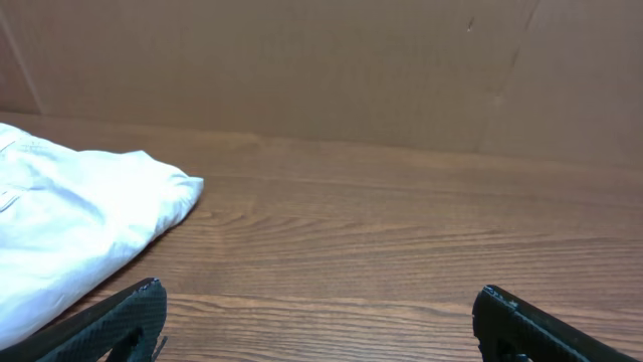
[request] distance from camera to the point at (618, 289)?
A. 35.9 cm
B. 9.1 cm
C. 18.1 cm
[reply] A.
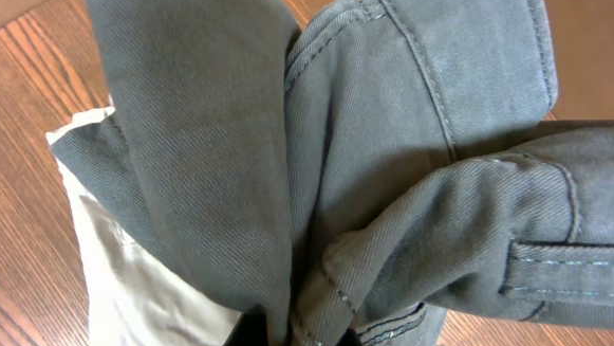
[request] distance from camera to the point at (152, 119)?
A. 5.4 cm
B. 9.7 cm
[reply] B.
